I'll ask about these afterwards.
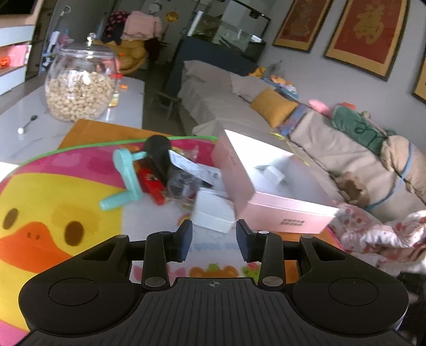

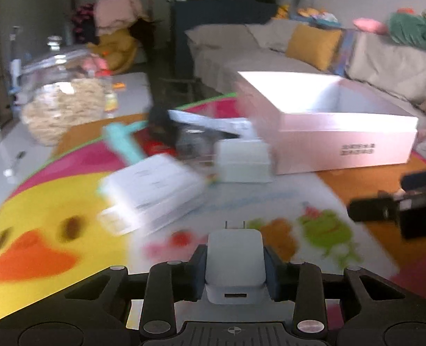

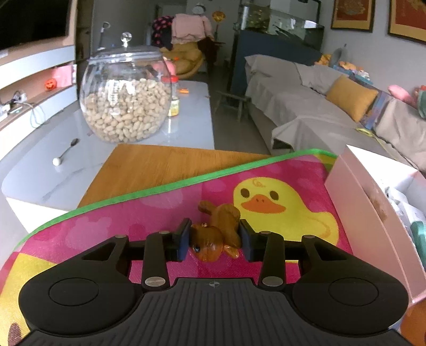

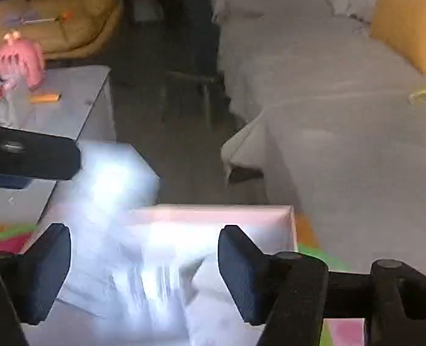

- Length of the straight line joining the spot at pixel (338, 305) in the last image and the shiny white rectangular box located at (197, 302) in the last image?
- 240 mm
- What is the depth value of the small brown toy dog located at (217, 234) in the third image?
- 124 mm
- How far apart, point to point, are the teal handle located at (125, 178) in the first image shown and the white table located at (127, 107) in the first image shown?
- 711 mm
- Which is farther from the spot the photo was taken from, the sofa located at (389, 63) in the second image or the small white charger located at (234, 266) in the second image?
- The sofa
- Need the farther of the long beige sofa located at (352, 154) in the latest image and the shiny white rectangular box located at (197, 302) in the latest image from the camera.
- The long beige sofa
